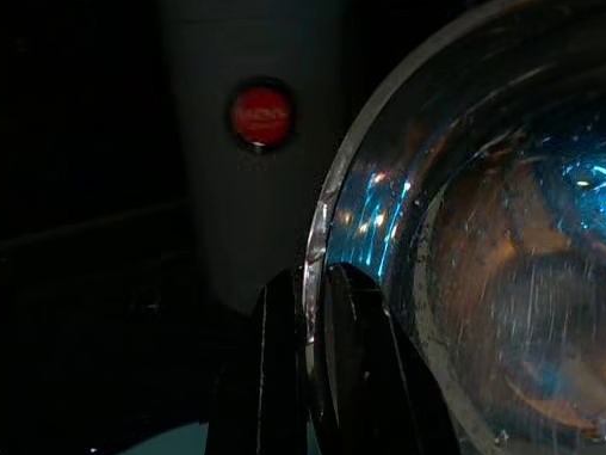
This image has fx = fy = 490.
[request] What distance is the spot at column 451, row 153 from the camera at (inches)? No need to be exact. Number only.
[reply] 5
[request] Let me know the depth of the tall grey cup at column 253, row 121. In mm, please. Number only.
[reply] 311
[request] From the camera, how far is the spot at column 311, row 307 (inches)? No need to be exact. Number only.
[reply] 4
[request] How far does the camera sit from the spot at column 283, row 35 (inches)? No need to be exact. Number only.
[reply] 12
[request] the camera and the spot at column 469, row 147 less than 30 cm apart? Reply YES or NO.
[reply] YES
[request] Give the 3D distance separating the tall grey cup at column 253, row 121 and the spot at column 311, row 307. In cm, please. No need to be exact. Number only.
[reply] 23
